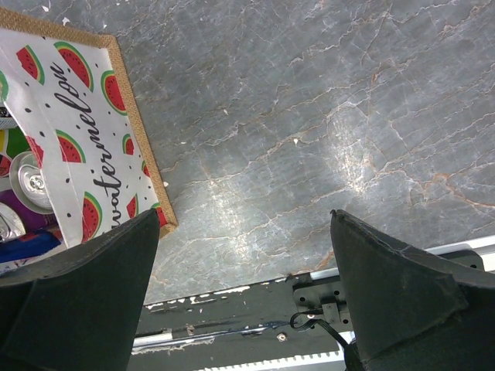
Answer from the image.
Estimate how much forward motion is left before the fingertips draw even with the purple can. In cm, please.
Approx. 6.2cm.
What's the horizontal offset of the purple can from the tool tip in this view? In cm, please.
18.6cm left.
